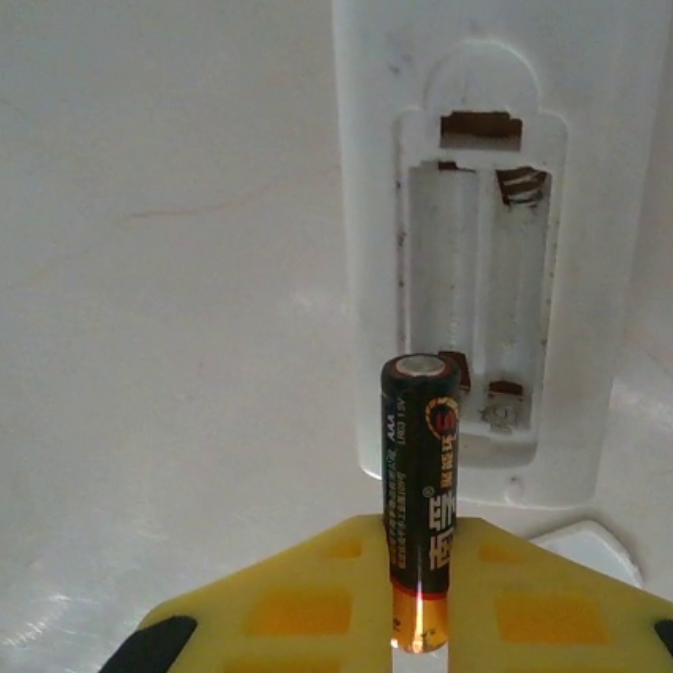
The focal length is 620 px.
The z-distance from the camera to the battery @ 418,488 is 0.078 m.
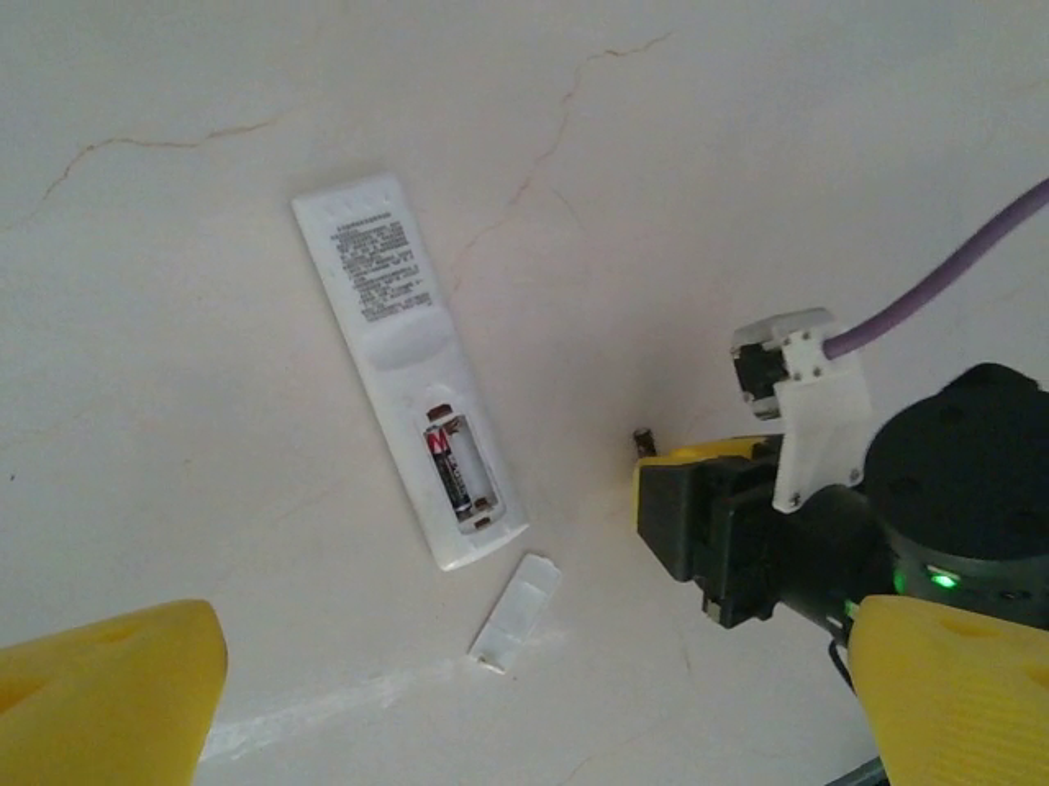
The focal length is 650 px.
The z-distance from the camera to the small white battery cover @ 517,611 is 0.329 m.
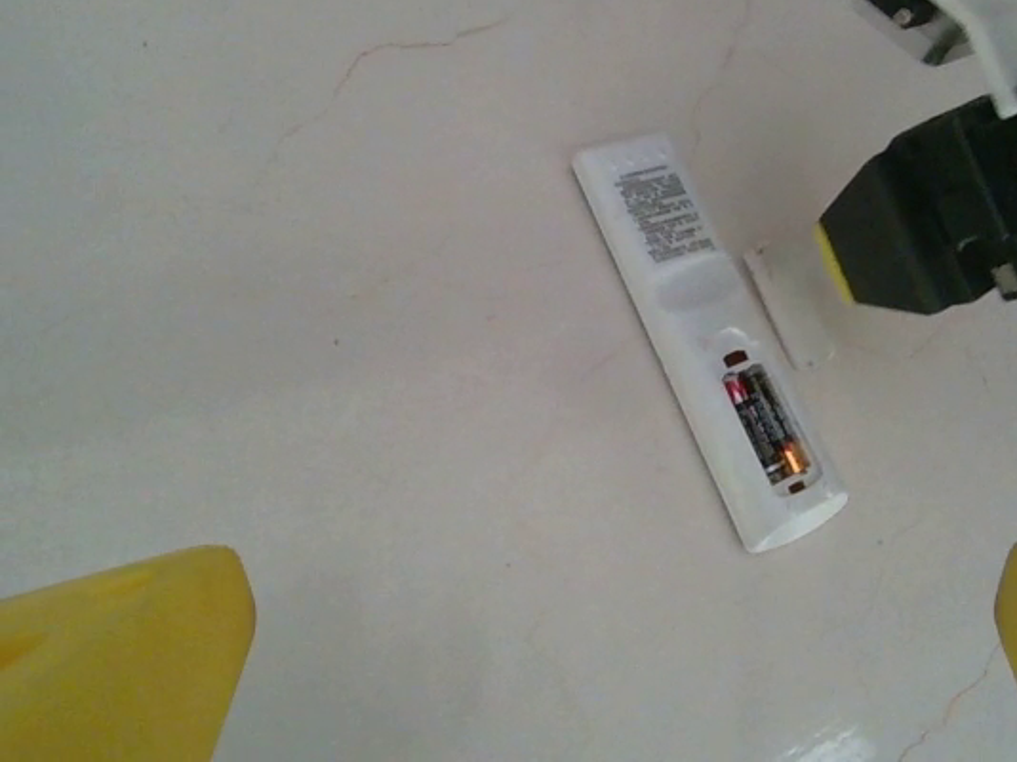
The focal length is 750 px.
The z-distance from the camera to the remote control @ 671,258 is 0.312 m.
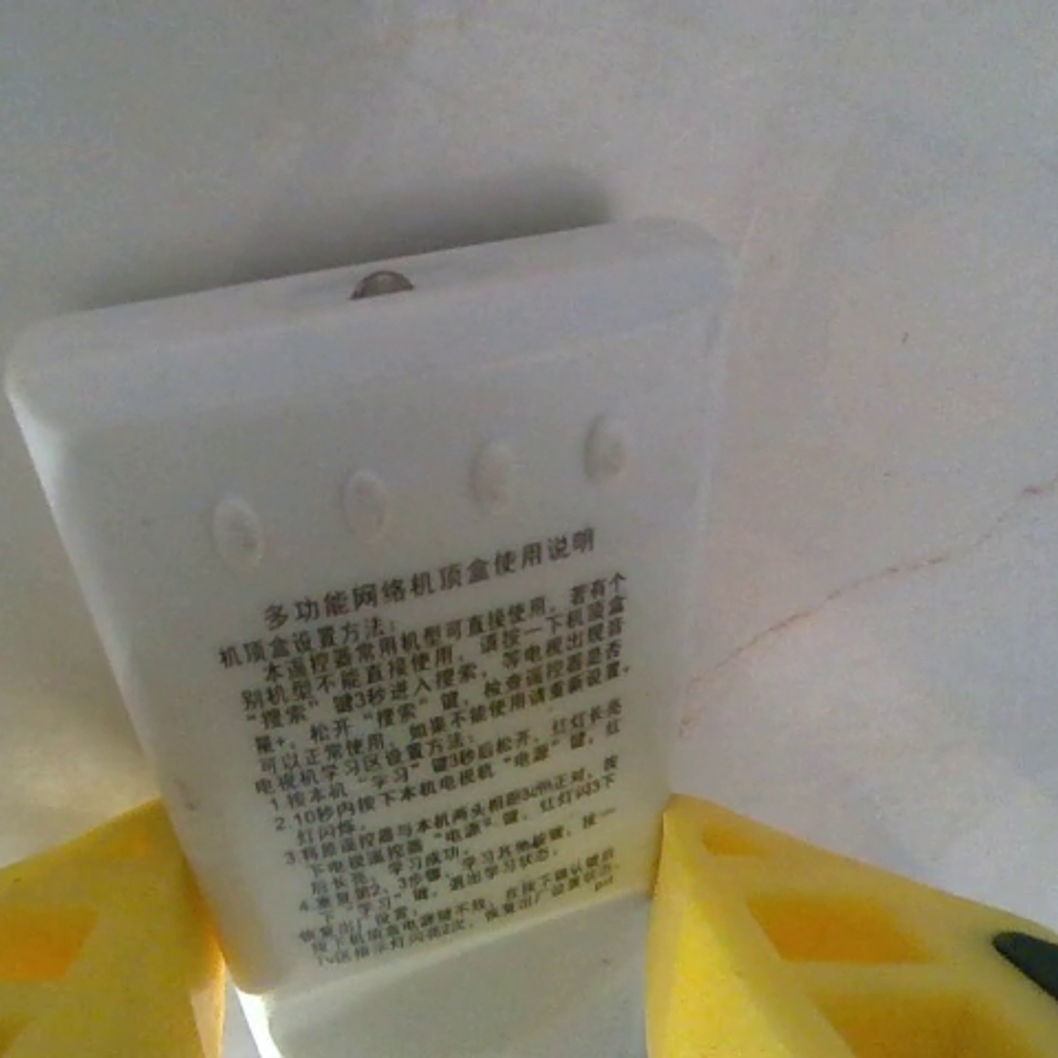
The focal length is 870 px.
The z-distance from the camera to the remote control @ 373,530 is 0.061 m.
